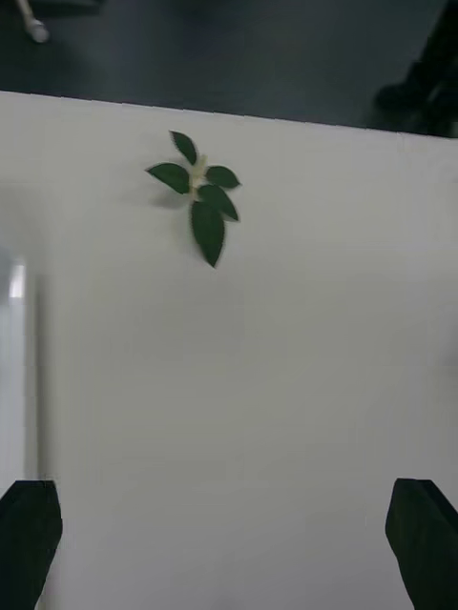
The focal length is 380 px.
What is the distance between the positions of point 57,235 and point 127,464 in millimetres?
232

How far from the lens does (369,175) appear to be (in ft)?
1.689

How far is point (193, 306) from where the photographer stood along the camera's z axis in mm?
389

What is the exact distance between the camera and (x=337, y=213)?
478 millimetres

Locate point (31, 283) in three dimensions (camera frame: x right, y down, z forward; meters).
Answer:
(-0.186, -0.021, 0.356)

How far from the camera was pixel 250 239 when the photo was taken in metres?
0.433

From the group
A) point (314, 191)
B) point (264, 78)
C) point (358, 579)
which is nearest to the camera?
point (358, 579)

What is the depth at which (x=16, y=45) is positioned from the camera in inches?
51.70

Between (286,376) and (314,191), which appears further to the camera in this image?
(314,191)

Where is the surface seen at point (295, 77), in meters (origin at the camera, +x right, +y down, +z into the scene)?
(0.298, -0.996, 1.618)

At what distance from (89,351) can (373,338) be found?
0.310 metres

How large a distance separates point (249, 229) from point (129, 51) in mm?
1396

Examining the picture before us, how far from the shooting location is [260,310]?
0.407 metres

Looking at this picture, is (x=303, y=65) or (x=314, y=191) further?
(x=303, y=65)

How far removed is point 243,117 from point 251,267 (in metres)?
0.217

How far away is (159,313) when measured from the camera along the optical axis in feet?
1.240

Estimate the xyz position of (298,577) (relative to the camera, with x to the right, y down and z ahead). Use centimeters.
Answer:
(6.4, 24.5, 33.2)

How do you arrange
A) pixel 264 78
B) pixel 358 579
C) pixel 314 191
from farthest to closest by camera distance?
pixel 264 78
pixel 314 191
pixel 358 579

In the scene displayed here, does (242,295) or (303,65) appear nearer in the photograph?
(242,295)

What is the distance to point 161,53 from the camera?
1469mm

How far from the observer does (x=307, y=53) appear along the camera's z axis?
5.524ft

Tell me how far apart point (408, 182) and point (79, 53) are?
1.391 meters

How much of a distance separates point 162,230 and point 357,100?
5.461ft
